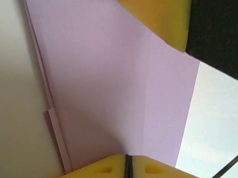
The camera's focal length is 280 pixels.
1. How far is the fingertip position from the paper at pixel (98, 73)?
The gap is 0.034m.
